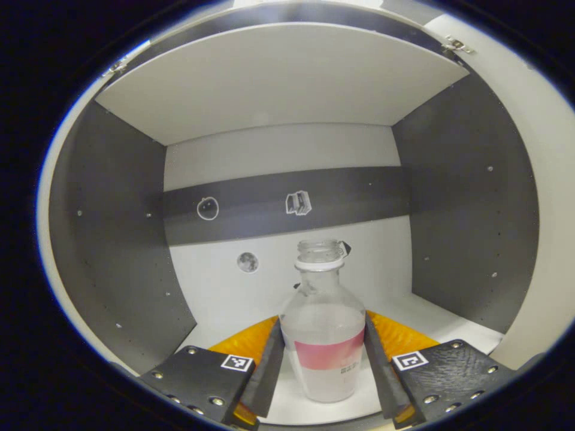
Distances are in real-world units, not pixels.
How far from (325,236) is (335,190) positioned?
0.095m

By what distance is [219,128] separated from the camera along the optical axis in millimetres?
319

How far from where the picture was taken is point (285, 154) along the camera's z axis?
0.329 meters

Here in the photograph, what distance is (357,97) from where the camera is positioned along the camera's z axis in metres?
0.243

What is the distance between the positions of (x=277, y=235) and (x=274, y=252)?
0.114 feet

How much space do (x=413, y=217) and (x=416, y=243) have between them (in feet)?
0.201

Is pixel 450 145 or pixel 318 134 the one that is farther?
pixel 318 134

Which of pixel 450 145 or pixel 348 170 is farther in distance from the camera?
pixel 348 170

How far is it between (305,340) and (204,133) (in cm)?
39.8

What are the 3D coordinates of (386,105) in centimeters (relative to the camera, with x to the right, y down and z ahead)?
(16.9, -23.2, 26.0)

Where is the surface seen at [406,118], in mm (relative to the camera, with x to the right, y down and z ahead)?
(230, -230, 284)

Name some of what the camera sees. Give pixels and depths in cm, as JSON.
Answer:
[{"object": "open cabinet", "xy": [448, 326], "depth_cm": 17.7}]

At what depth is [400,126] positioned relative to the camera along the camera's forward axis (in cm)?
31.2

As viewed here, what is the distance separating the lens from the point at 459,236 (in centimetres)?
20.5

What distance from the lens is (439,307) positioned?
0.240 m

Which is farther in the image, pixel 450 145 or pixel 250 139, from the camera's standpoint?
pixel 250 139

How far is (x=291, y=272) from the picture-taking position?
324mm

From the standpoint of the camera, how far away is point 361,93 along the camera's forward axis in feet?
0.759
